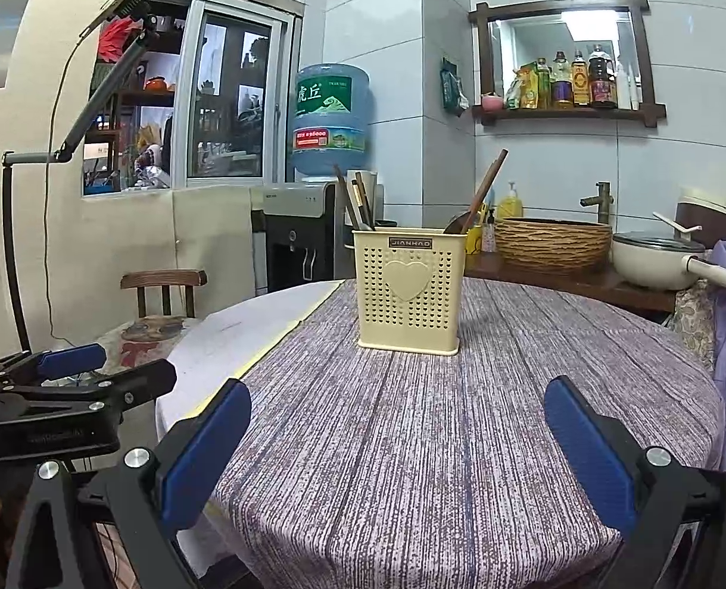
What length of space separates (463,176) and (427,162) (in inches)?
10.25

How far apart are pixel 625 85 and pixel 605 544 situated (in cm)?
133.7

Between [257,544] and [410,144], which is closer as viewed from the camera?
[257,544]

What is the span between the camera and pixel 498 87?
4.111 ft

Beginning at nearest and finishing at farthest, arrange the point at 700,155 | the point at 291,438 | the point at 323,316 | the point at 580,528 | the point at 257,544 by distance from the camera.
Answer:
the point at 580,528, the point at 257,544, the point at 291,438, the point at 323,316, the point at 700,155

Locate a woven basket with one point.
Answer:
[554,243]

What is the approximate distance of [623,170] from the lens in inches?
39.64

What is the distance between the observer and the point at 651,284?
0.695 m

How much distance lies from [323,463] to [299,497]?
0.042 meters

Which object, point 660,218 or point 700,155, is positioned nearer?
point 660,218

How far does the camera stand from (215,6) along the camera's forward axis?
919 mm

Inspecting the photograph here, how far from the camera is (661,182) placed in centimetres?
91.8

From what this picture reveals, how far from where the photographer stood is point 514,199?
4.150ft

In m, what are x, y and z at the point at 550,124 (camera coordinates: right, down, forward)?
(0.699, -0.646, 1.149)

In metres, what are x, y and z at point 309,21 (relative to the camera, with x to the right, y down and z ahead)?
(-0.254, -1.127, 1.209)

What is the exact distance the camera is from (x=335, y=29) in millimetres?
1235

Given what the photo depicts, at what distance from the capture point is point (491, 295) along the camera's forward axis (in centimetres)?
72.4

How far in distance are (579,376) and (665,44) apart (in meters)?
1.354
